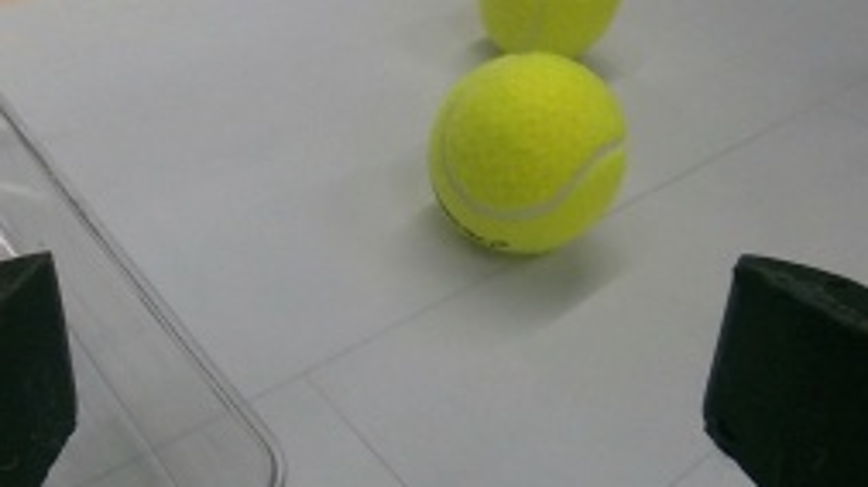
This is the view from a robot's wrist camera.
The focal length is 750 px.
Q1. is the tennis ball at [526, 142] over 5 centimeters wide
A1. Yes.

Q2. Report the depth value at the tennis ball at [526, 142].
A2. Close to 22.6 centimeters.

